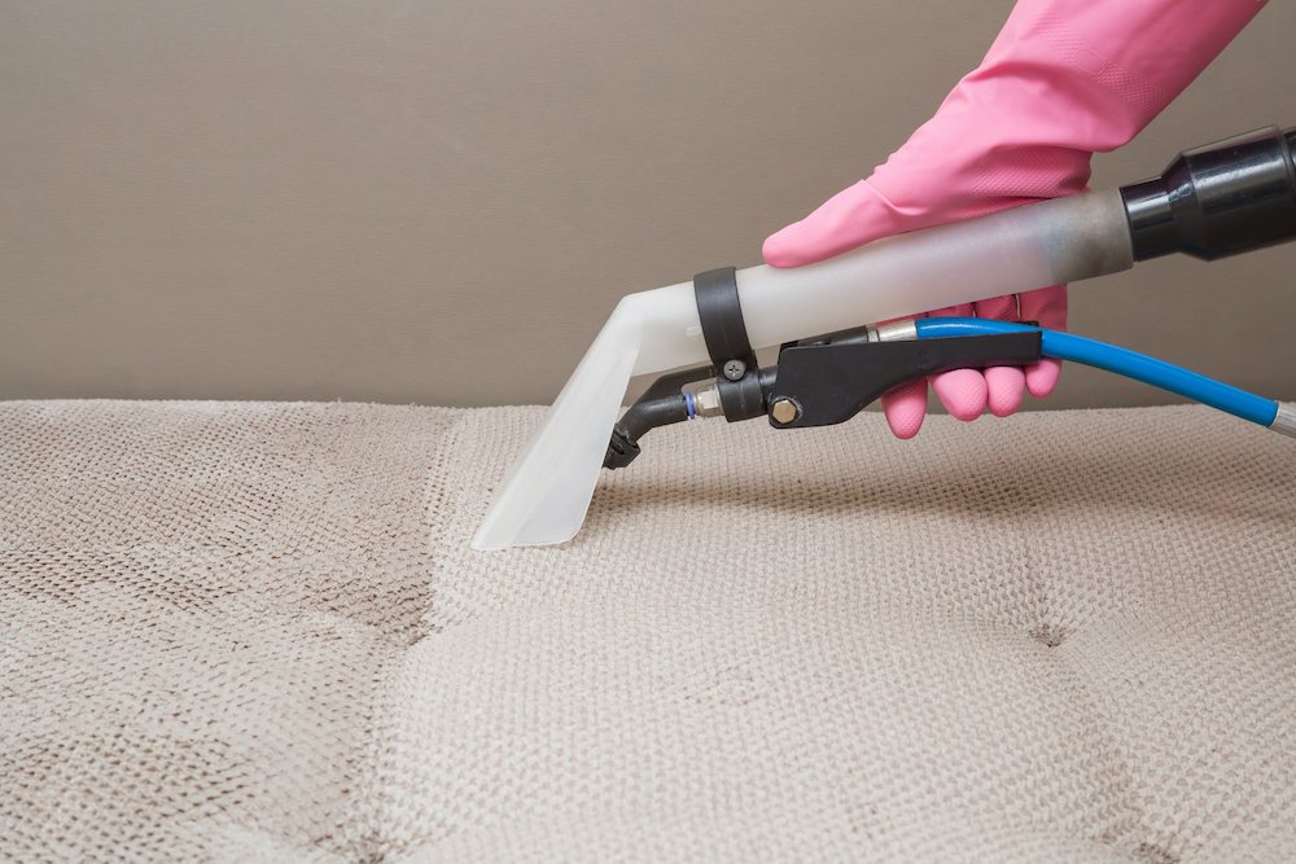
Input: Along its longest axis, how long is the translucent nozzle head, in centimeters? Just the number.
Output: 12.9
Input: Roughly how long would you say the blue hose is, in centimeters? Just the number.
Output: 17.5
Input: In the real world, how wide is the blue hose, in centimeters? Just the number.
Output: 1.1
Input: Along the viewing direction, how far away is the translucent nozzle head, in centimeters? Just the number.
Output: 80.0
